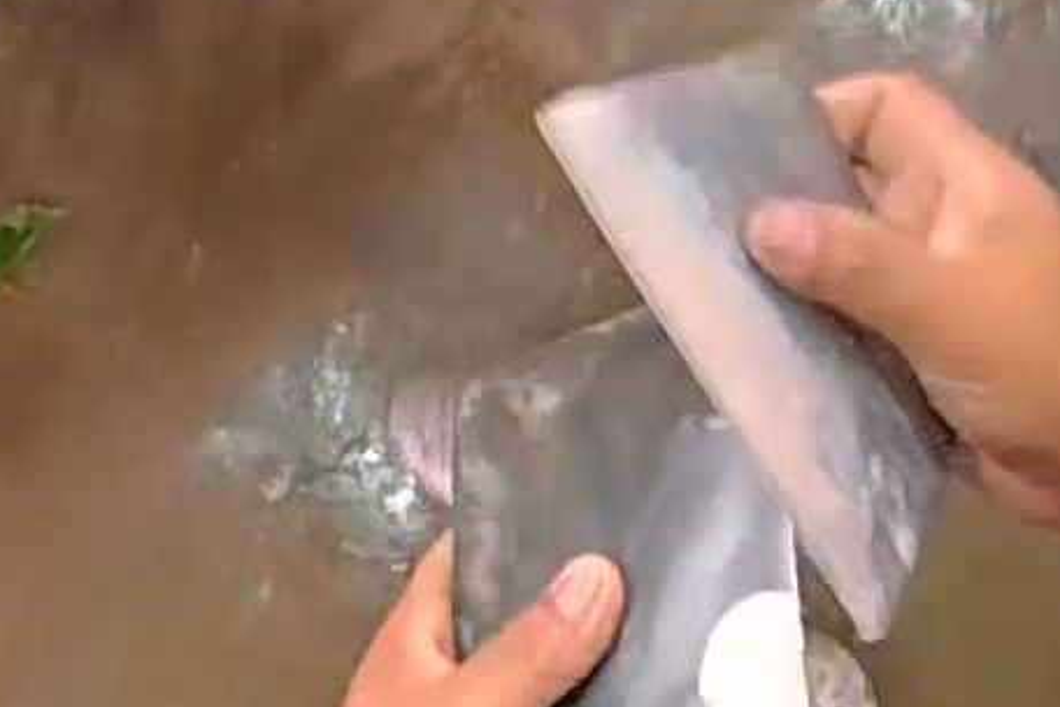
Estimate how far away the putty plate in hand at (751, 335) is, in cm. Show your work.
Endpoints: (549, 100), (885, 639)
Real size ~ 16.2 cm
Apparent size = sqrt((885 - 549)**2 + (639 - 100)**2) = 635 px
Focal length ~ 1400 px
Depth = focal length * real size / apparent size = 1400 * 16.2 / 635 = 35.7 cm
